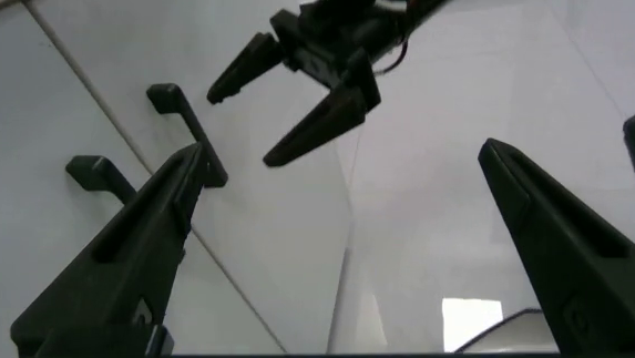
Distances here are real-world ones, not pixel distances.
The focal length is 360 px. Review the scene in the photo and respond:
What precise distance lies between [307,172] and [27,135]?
1.425 feet

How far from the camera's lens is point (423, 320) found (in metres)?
0.735

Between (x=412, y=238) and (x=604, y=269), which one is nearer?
(x=604, y=269)

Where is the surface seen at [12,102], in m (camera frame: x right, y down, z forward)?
(-0.163, -0.041, 0.194)

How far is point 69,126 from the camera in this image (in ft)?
0.736

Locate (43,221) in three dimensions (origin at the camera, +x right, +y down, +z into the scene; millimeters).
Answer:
(-155, 24, 206)

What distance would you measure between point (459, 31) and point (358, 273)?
1.049m

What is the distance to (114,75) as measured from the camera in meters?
0.258

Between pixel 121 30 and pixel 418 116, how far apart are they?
37.60 inches

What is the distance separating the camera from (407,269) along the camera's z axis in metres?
0.812

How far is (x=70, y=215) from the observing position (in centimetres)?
22.1

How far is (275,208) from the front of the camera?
49.0 cm

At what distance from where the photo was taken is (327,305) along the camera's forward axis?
0.667m

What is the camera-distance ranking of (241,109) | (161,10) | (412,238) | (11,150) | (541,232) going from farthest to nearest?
1. (412,238)
2. (241,109)
3. (161,10)
4. (11,150)
5. (541,232)

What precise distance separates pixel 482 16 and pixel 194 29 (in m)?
1.411

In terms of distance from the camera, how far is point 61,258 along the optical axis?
0.214 m

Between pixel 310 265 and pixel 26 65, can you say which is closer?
pixel 26 65

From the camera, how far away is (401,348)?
719 millimetres

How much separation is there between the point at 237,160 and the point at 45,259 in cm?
22.3

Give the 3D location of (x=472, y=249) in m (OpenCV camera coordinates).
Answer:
(0.344, 0.158, 0.807)

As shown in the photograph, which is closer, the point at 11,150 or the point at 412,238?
the point at 11,150

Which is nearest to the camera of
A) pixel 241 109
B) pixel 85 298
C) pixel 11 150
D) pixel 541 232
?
pixel 85 298

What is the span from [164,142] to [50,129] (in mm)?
94
